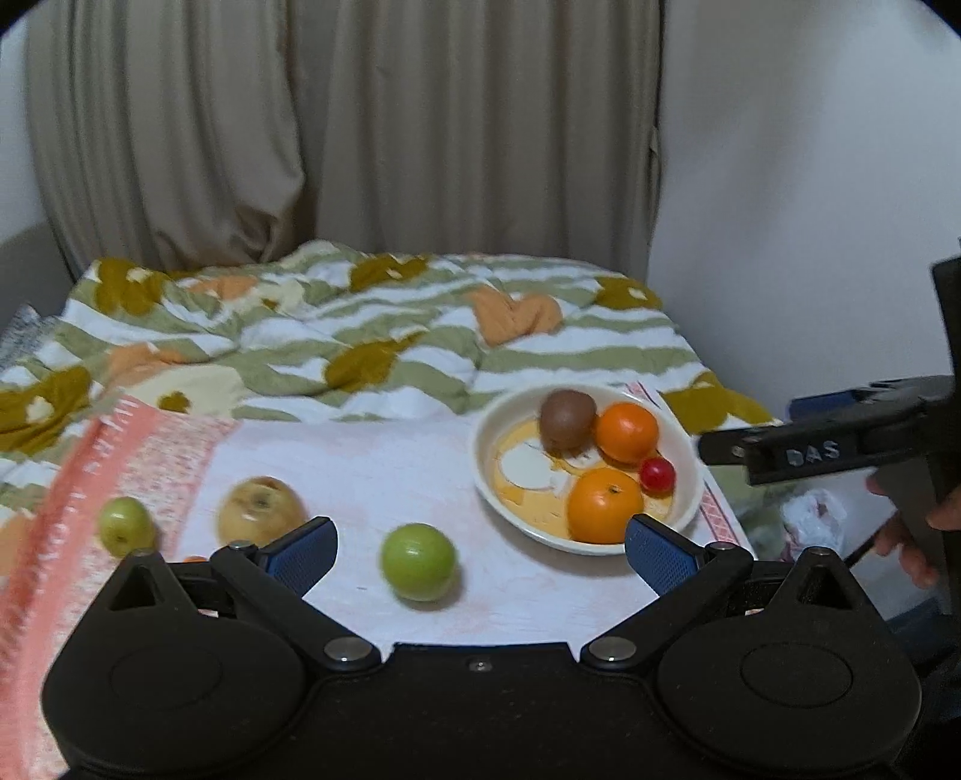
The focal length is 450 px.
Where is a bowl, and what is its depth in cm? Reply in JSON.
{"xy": [515, 407], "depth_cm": 41.5}
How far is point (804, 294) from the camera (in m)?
0.69
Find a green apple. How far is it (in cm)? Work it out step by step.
Location: (418, 559)
Opposite edges: (380, 562), (456, 562)
Size in pixels = 456 - 380 = 76 px
Actual size ≈ 4.8 cm
Depth = focal length * actual size / size in pixels = 450 * 4.8 / 76 = 28.4 cm
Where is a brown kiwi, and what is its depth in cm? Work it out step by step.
Location: (569, 413)
Opposite edges: (567, 389), (567, 450)
Size in pixels = 450 - 389 = 61 px
Actual size ≈ 5.6 cm
Depth = focal length * actual size / size in pixels = 450 * 5.6 / 61 = 41.3 cm
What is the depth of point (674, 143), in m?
1.03
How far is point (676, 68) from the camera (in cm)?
90.2
